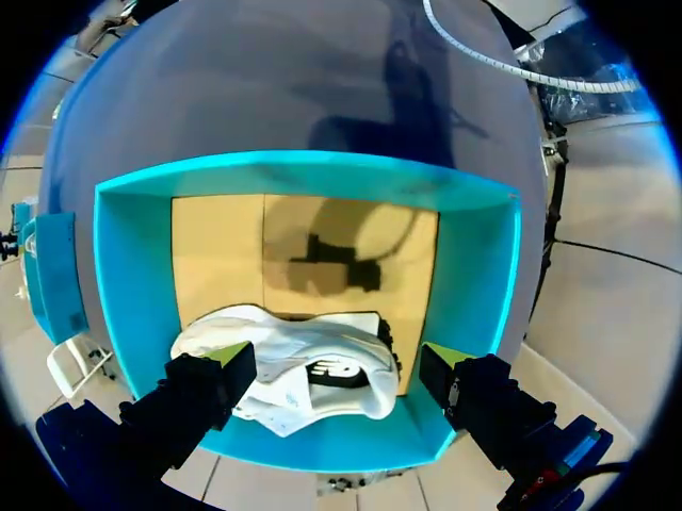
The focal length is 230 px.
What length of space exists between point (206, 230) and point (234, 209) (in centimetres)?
5.0

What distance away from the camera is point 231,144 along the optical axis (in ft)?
0.787

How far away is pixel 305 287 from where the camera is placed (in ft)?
0.882

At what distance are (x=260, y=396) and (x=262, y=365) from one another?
0.166 feet

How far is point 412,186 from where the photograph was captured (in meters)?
0.156

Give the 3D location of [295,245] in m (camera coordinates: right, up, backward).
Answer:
(-0.051, 0.018, -0.261)

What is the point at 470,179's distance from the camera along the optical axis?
121 mm

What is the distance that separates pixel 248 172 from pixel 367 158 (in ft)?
0.273

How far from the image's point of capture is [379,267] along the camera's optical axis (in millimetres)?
267

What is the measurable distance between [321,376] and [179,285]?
0.232 metres

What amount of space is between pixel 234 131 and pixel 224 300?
225mm

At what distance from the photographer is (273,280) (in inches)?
10.48

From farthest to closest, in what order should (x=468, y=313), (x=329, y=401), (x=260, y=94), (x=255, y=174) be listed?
(x=260, y=94)
(x=329, y=401)
(x=468, y=313)
(x=255, y=174)

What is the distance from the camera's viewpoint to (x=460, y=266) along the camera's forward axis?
207 millimetres

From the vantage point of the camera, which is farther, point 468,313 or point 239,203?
point 239,203

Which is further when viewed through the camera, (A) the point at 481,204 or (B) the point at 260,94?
(B) the point at 260,94

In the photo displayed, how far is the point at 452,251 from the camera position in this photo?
227mm

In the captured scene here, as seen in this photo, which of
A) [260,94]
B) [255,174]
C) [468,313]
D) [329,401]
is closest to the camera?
[255,174]

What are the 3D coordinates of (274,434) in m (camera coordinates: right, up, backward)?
(-0.080, -0.216, -0.209)

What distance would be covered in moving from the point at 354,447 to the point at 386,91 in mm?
452

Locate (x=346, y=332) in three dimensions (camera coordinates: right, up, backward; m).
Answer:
(0.009, -0.078, -0.237)

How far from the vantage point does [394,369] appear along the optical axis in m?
0.193

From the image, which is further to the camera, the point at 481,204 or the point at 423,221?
the point at 423,221
